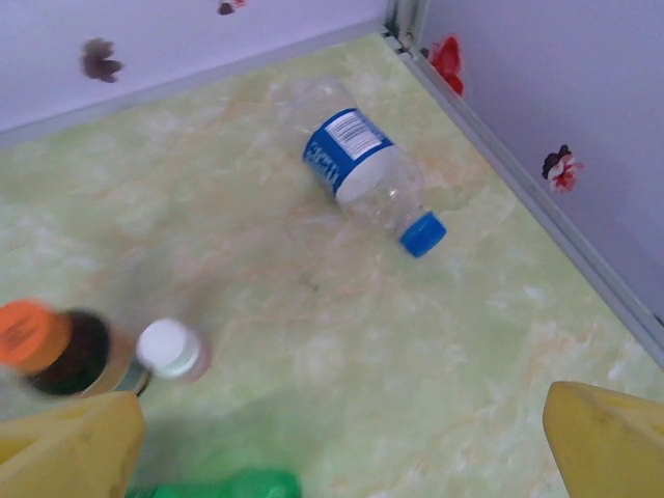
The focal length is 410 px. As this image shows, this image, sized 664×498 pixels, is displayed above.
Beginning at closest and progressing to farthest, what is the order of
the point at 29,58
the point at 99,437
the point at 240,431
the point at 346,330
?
the point at 99,437 → the point at 240,431 → the point at 346,330 → the point at 29,58

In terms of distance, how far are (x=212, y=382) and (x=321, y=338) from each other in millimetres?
75

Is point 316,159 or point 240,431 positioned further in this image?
point 316,159

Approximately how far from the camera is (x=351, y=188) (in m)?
0.28

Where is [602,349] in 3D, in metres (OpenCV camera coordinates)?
(0.183, 0.068, 0.274)

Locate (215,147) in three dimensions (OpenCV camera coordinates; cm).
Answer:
(-10.1, -8.6, 34.2)

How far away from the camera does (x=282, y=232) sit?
306 millimetres

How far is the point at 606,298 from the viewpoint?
0.30 meters

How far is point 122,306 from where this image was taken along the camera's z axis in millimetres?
276

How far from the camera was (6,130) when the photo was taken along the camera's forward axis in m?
0.36

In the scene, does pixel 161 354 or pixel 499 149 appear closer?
pixel 161 354

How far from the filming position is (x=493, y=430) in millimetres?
249

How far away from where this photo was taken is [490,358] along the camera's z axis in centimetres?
26.9

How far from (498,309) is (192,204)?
0.24 meters

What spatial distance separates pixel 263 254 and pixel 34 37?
25.3 cm

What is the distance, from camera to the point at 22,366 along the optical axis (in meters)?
0.17

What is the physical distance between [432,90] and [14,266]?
14.99 inches

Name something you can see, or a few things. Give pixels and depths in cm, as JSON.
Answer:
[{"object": "blue-capped bottle", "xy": [363, 176], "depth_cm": 27.5}]
